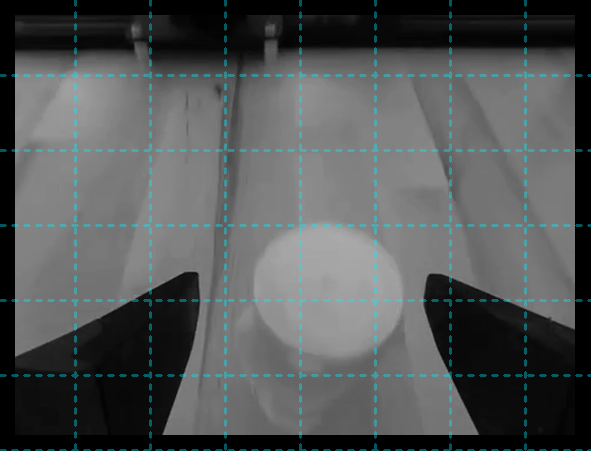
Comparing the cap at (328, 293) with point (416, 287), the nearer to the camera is the cap at (328, 293).
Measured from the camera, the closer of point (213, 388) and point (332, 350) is point (332, 350).
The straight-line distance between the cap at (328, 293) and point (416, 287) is 11.5 centimetres.
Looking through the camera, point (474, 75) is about 32.8 centimetres away.
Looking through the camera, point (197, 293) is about 10.2 centimetres away.
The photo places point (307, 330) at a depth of 9.0 centimetres.
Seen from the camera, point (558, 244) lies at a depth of 21.6 centimetres.
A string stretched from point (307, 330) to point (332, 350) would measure 0.8 centimetres.
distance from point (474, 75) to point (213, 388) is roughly 32.2 centimetres
